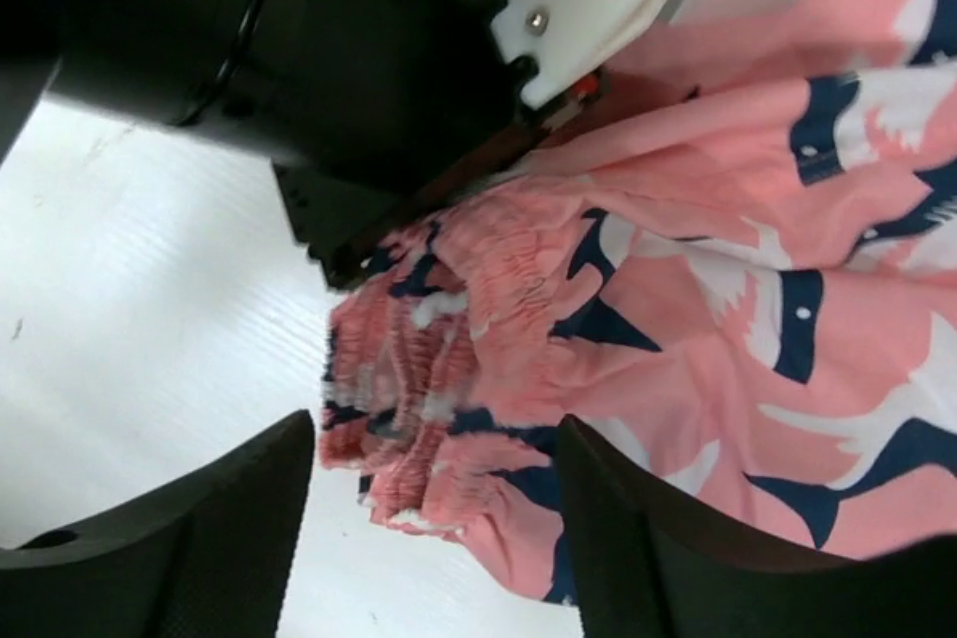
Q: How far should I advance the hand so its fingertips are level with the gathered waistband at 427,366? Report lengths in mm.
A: 55
